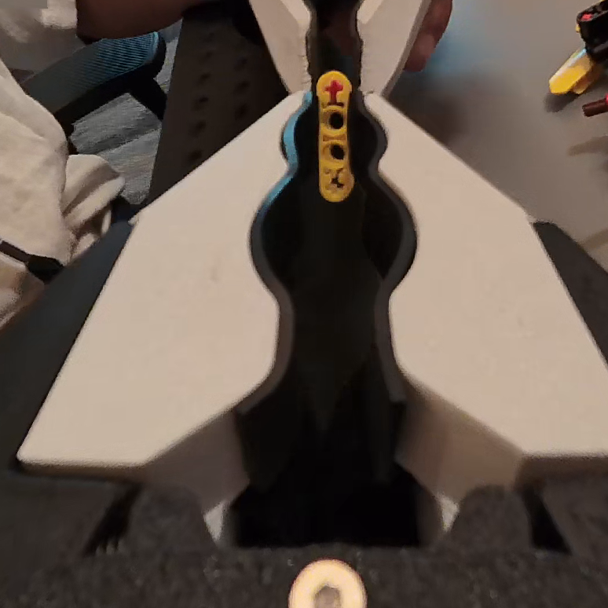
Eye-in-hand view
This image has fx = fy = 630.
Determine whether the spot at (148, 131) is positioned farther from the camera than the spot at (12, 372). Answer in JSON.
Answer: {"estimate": true}
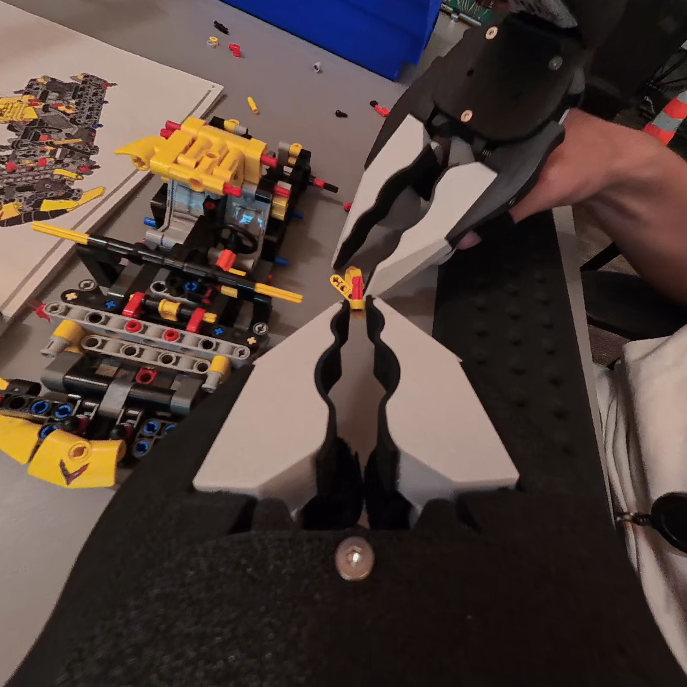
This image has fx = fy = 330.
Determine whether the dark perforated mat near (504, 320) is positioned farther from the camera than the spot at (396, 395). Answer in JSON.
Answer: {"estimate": true}
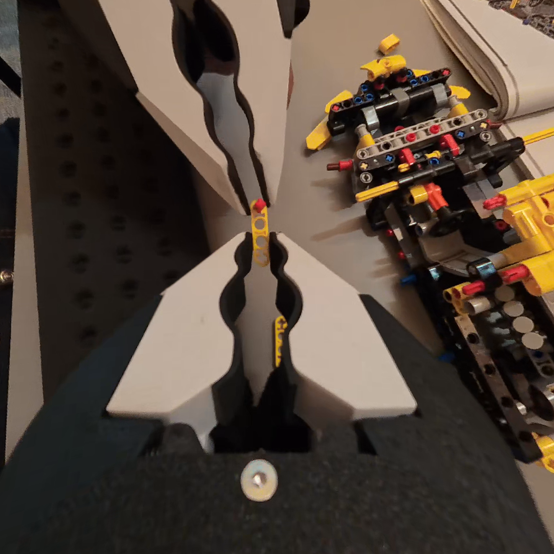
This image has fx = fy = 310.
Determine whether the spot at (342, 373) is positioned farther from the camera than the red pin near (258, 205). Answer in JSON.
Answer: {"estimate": false}
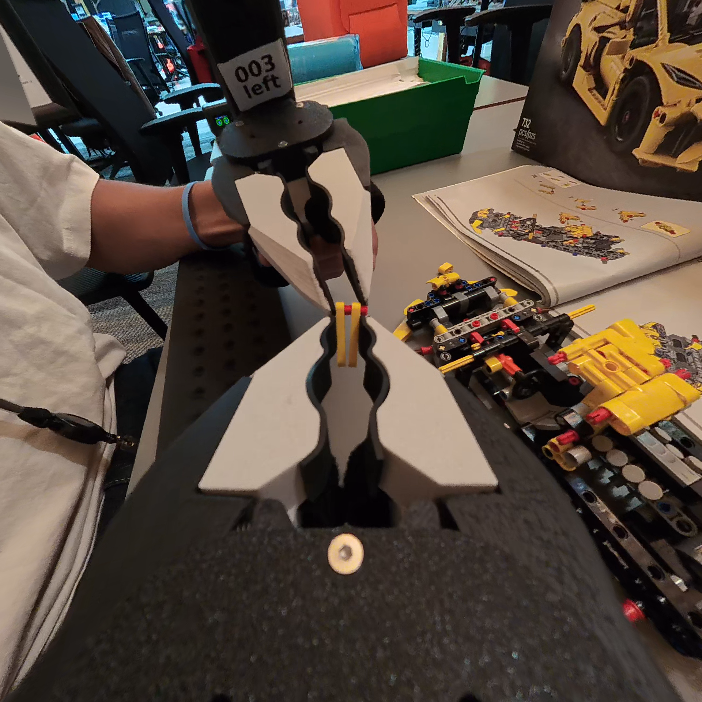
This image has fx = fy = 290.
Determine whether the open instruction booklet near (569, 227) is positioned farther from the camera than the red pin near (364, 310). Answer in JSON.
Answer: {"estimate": true}
